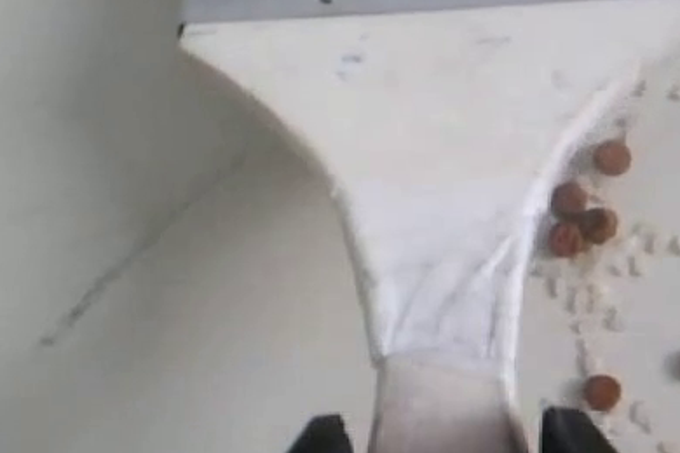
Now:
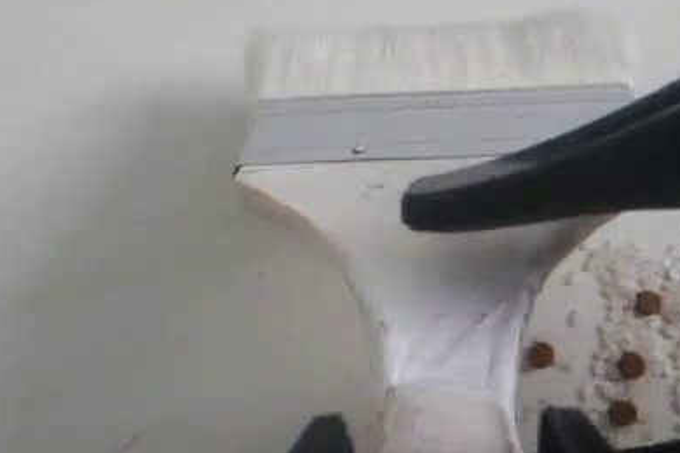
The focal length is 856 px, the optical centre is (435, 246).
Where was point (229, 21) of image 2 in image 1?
out of view
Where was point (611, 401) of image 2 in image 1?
out of view
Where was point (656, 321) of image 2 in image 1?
out of view
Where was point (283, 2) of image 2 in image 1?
out of view
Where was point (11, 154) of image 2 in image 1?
out of view
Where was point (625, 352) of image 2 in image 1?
out of view
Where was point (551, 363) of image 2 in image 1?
out of view
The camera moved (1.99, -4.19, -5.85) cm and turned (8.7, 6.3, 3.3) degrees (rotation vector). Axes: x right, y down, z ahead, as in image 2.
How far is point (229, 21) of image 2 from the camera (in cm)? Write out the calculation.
In image 1: out of view, so can't triangulate
Depth by eye ≈ 27.6 cm
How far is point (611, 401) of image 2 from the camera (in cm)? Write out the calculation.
In image 1: out of view, so can't triangulate
Depth by eye ≈ 25.0 cm
